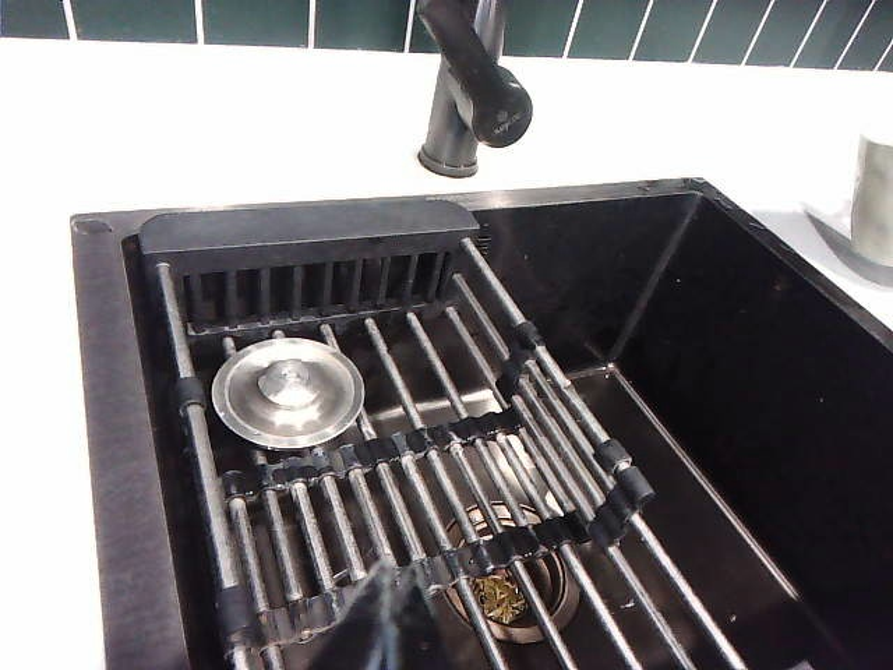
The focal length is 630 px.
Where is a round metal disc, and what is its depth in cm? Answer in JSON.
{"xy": [289, 391], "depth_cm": 36.6}
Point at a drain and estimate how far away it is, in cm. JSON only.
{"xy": [509, 617], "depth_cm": 48.0}
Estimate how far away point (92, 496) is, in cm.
24.4
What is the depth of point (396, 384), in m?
0.412
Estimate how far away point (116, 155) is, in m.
0.422
